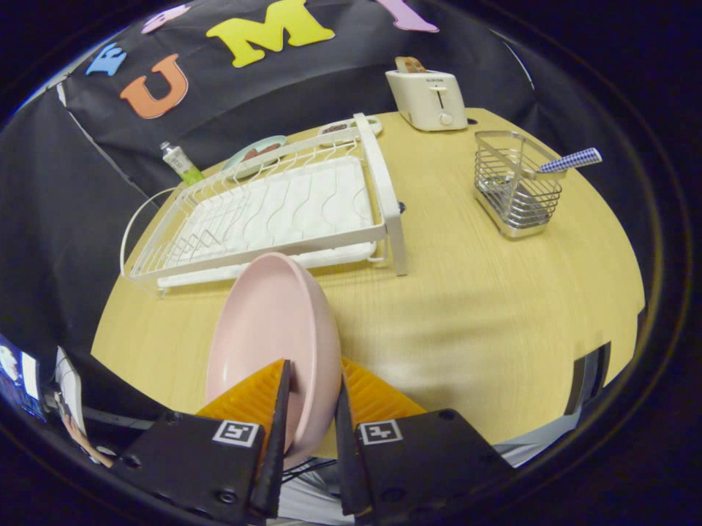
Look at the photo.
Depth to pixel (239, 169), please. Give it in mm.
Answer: Roughly 358 mm from the viewpoint.
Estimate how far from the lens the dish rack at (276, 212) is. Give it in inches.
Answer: The depth is 13.7 in.
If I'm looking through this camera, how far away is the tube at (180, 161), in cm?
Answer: Roughly 44.5 cm.
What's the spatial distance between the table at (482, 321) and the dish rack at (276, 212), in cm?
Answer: My estimate is 32.5 cm.
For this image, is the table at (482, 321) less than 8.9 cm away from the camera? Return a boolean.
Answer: false
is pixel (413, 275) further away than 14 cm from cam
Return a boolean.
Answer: true
